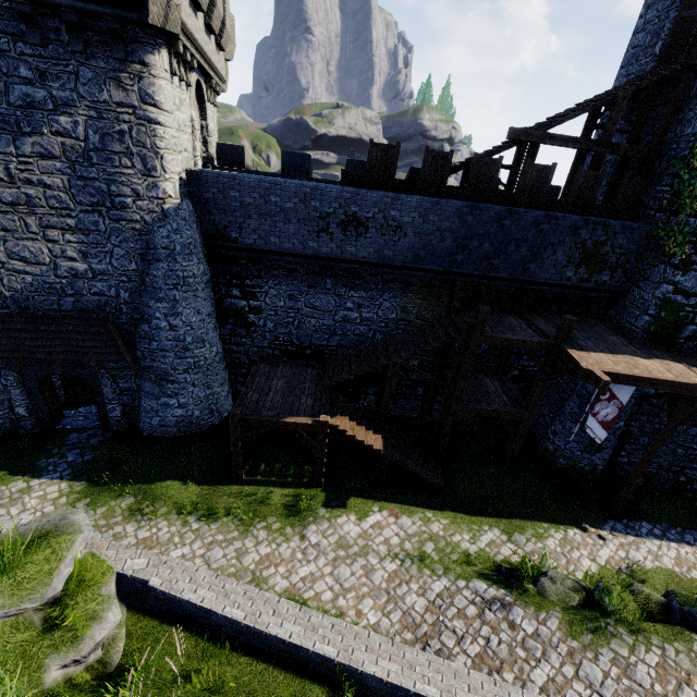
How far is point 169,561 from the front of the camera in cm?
597

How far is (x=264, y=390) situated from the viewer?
512 inches

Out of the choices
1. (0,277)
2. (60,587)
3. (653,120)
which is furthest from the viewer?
(653,120)

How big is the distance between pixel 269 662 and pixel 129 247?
12.4 m

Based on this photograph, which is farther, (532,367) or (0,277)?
(532,367)

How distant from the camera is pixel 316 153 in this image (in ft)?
254

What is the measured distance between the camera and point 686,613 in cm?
895

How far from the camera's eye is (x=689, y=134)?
12.5 meters

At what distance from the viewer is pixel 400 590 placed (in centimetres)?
1007

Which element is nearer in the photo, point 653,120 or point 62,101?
point 62,101

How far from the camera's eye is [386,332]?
52.6 feet

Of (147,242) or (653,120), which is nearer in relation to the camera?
(147,242)

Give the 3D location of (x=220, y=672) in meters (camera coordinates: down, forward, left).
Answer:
(4.58, 4.93, 1.81)

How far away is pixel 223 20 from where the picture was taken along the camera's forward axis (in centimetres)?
1468

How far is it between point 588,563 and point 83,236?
1987cm

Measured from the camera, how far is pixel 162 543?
35.6 ft

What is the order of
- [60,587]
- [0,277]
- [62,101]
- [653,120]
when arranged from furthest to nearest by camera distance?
1. [653,120]
2. [0,277]
3. [62,101]
4. [60,587]

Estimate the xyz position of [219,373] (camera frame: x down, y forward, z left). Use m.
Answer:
(1.06, 15.02, 5.56)

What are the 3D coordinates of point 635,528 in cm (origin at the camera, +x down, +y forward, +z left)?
(666, 1288, -1061)

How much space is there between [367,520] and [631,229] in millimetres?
14719

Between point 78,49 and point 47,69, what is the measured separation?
1.12m

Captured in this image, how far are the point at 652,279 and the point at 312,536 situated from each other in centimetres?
1556

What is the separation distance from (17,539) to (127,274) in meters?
9.45
